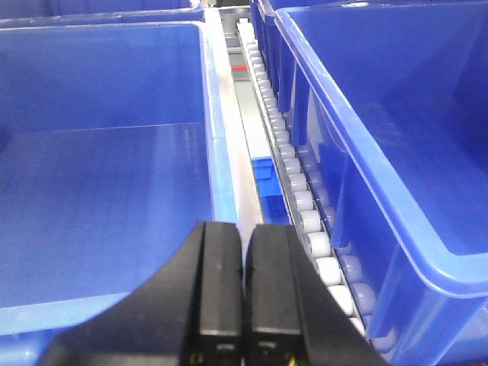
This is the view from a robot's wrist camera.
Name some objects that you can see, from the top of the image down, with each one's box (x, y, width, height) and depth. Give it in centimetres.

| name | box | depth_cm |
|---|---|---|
| blue plastic bin | [250, 0, 87, 93] | 59.1 |
| blue plastic bin | [277, 2, 211, 364] | 62.4 |
| white roller track | [238, 20, 126, 315] | 41.7 |
| blue plastic bin | [0, 22, 236, 344] | 56.3 |

